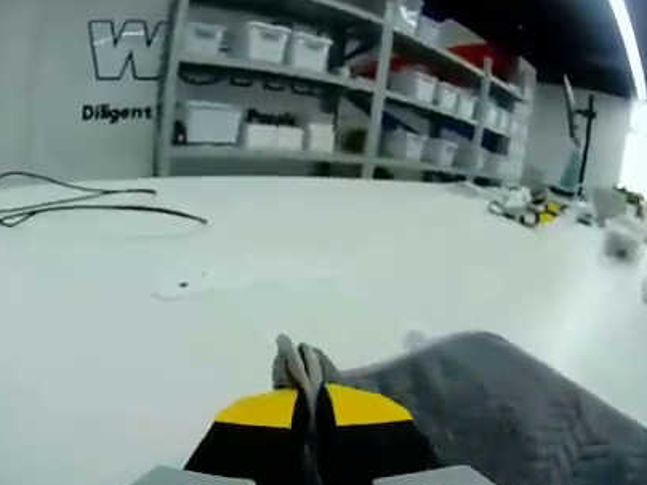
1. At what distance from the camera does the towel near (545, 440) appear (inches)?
7.0
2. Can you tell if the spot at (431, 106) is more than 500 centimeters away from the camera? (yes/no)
No.
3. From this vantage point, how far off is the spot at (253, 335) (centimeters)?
28.9
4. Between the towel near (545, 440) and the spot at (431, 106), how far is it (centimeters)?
338.2
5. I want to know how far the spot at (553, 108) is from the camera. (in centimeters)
458.6
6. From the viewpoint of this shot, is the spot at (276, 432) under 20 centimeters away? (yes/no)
Yes.
